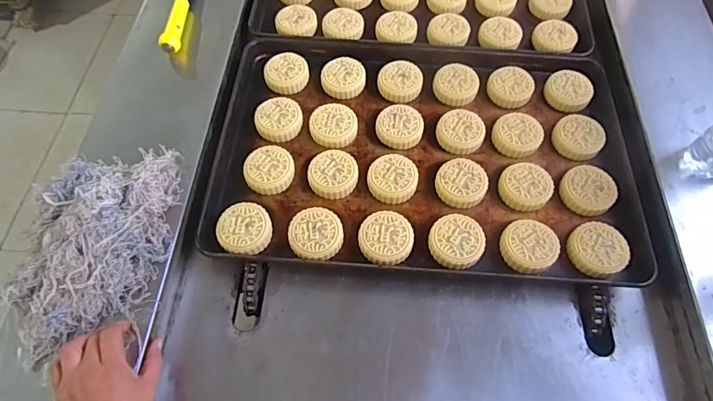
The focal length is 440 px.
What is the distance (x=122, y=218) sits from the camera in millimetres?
544

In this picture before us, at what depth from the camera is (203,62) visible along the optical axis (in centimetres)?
72.9

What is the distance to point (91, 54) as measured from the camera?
1998mm

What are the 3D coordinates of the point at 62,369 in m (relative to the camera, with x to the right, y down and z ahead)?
(-0.301, 0.173, 0.455)

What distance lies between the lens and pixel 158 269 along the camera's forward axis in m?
0.546

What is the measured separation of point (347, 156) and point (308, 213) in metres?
0.105

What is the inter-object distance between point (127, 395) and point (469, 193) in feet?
1.562

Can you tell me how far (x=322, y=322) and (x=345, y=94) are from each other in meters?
0.365

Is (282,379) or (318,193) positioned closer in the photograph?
(282,379)

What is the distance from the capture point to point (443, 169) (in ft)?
2.111

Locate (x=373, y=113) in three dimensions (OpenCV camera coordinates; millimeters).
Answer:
(27, -141, 717)

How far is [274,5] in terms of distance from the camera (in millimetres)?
821

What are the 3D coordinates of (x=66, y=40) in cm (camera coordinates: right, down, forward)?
(-132.3, -73.0, 202.6)

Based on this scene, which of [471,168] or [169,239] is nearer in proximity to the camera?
[169,239]

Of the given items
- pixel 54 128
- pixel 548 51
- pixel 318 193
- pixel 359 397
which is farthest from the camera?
pixel 54 128

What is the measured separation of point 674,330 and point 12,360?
807 millimetres

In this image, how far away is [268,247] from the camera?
0.602 m

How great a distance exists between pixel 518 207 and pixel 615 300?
173 millimetres

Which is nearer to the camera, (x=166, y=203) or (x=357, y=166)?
(x=166, y=203)

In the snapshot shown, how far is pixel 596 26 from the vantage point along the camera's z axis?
2.563 ft

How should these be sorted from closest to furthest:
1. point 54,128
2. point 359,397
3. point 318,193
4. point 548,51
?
point 359,397
point 318,193
point 548,51
point 54,128

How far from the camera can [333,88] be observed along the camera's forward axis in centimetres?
72.3

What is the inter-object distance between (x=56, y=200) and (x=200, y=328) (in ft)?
0.796
